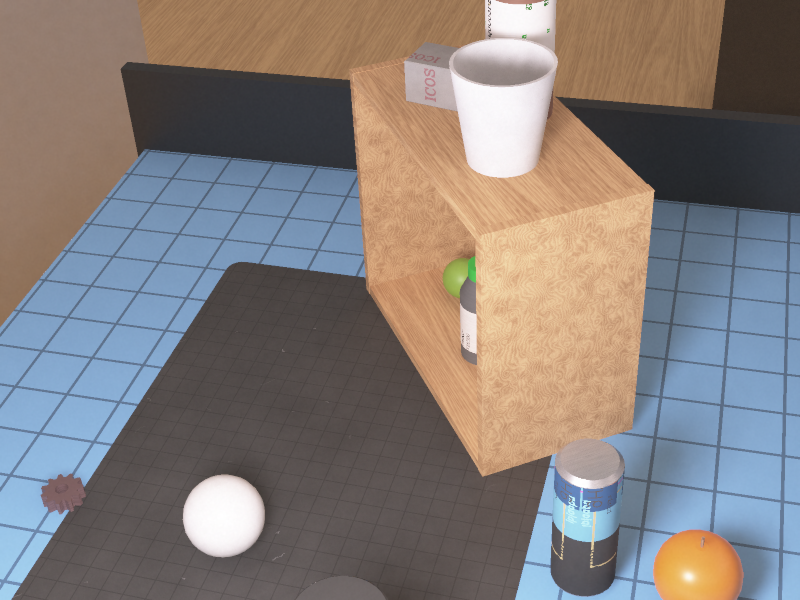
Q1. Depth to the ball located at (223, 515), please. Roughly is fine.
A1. approx. 1014 mm

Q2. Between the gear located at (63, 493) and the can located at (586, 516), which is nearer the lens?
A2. the can

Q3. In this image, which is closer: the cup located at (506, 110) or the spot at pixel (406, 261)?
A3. the cup located at (506, 110)

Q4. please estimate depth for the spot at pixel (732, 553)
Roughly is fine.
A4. approx. 964 mm

